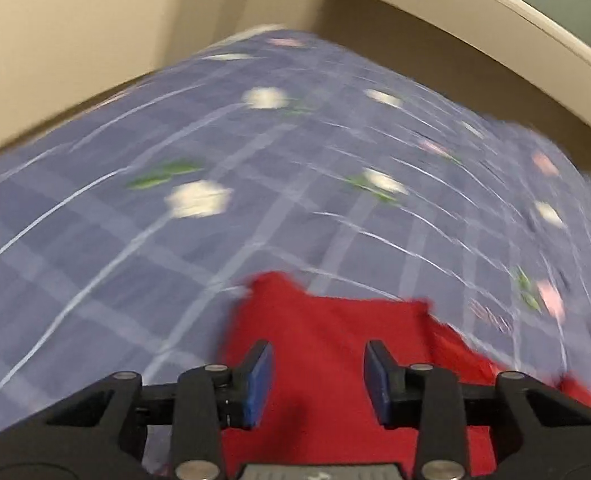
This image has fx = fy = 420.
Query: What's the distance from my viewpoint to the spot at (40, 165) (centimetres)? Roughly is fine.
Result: 31
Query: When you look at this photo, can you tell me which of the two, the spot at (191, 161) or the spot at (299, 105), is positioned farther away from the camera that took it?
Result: spot at (299, 105)
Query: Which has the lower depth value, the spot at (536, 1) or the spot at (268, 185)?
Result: spot at (268, 185)
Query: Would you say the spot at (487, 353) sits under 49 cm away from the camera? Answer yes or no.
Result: yes
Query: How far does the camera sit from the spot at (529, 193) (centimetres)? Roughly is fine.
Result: 67
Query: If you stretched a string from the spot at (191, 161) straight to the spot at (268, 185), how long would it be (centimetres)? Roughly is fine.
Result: 8
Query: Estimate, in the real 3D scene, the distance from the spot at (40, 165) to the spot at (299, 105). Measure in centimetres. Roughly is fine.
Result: 36
